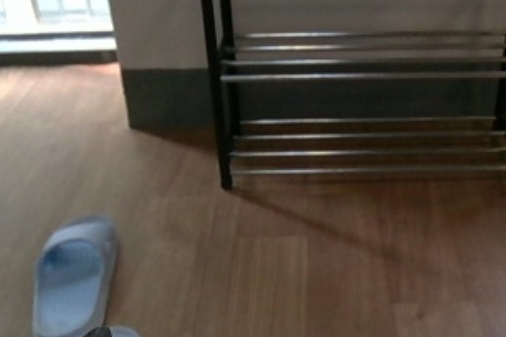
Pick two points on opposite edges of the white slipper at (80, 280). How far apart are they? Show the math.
Actual size ≈ 9.4 cm
Edge pixels: (35, 279), (109, 282)
Size in pixels = sqrt((109 - 35)^2 + (282 - 279)^2) = 74 px
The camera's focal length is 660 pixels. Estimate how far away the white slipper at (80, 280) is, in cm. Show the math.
Depth = focal length * actual size / size in pixels = 660 * 9.4 / 74 = 83.8 cm
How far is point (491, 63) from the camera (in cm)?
122.5
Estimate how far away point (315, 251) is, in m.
0.932
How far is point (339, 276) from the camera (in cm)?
88.9
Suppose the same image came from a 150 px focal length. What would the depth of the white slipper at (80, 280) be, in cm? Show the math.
Depth = focal length * actual size / size in pixels = 150 * 9.4 / 74 = 19.1 cm
